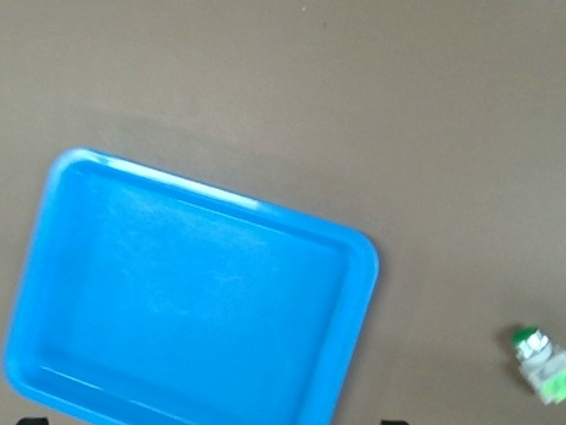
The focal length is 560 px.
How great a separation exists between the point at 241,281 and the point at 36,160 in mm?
250

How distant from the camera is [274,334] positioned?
54.6 centimetres

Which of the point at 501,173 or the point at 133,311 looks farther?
the point at 133,311

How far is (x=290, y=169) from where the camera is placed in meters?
0.545

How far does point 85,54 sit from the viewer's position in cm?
56.6

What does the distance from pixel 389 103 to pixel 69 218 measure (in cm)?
33.8

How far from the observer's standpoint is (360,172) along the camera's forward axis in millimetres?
538

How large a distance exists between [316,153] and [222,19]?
0.161 m

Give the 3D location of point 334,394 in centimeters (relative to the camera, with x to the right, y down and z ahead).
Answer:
(4.8, 16.9, 51.5)

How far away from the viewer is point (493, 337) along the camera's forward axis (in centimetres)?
52.5

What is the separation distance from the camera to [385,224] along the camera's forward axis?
53.6 centimetres

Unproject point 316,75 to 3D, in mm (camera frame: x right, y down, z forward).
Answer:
(31, -130, 543)

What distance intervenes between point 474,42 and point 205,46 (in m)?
0.253

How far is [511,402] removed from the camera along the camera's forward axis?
52.4 centimetres

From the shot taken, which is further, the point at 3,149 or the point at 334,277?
the point at 3,149

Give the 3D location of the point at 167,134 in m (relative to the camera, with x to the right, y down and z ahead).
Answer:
(-0.116, -0.077, 0.558)

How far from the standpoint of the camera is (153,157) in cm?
55.9

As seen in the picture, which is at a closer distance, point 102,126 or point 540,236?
point 540,236

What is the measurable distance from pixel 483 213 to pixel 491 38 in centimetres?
16.0

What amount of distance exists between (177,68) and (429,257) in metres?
0.306

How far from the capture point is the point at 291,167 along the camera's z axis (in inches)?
21.46
